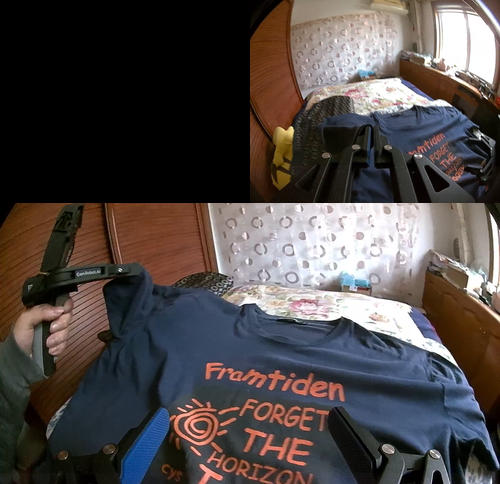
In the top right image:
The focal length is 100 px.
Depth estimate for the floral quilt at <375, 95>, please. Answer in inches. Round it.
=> 42 inches
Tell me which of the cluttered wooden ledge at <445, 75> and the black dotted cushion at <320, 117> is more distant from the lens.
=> the cluttered wooden ledge
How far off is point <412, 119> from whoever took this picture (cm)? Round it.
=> 35 centimetres
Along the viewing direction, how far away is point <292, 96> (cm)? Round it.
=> 73 centimetres
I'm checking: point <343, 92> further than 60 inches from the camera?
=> no
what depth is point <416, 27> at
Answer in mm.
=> 1436 millimetres
